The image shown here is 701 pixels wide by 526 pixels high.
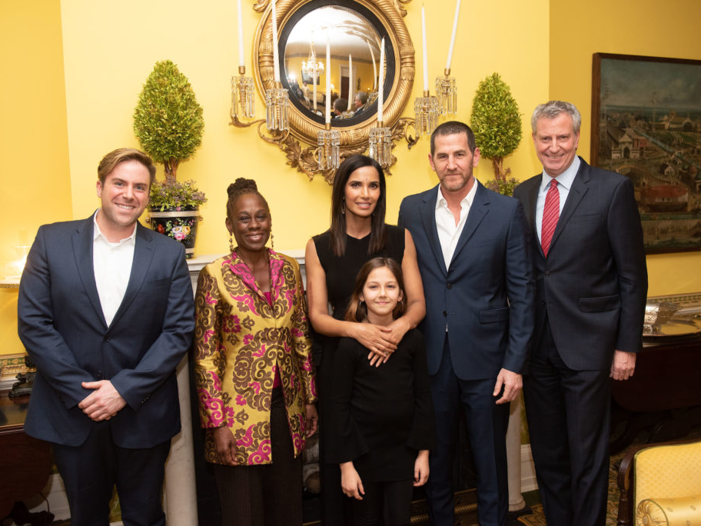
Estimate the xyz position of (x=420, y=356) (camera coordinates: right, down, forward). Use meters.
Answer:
(0.25, 0.33, 1.95)

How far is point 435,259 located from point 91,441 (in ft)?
4.44

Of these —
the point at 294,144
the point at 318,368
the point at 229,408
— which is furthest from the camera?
the point at 294,144

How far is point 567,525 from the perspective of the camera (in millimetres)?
2325

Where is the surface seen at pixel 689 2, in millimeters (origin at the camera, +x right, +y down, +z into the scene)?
(2616, -2006, 4259)

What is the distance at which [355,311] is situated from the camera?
1978 millimetres

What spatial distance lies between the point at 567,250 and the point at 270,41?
1.67 m

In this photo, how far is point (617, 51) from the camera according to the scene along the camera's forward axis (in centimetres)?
406

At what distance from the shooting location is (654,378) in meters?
3.02

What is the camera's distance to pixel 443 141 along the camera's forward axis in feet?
6.82

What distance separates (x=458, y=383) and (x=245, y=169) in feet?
4.71

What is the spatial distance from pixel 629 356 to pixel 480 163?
1400 mm

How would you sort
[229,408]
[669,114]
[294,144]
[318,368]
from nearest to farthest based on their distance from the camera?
[229,408]
[318,368]
[294,144]
[669,114]

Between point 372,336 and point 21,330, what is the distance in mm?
1116

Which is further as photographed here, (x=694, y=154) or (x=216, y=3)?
(x=694, y=154)

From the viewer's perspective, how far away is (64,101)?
299 centimetres

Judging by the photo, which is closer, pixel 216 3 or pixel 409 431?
pixel 409 431

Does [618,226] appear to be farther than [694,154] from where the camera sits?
No

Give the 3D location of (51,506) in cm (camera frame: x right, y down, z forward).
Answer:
(-154, 125, 287)

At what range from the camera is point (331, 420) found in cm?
189

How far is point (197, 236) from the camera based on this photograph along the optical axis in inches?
105

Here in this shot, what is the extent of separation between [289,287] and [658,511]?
1.40m

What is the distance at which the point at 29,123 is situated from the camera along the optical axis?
2912 millimetres
